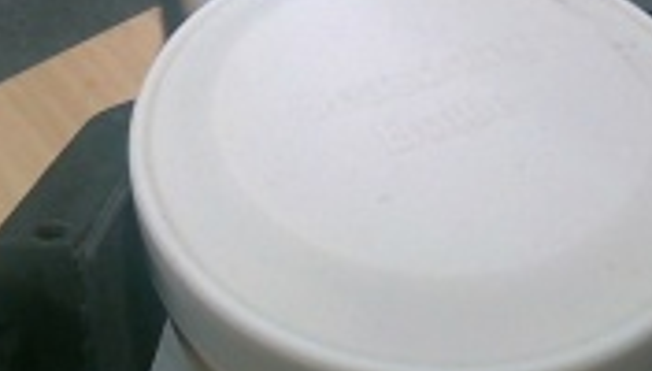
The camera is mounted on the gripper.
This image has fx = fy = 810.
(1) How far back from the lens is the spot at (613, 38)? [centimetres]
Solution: about 8.0 cm
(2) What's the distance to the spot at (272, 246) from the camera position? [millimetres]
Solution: about 66 mm
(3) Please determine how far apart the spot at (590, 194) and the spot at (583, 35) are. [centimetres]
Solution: about 2.1 cm
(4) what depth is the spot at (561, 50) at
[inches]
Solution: about 3.1 in
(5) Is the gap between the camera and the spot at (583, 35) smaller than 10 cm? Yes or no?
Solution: yes
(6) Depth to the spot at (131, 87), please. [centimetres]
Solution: about 55.5 cm
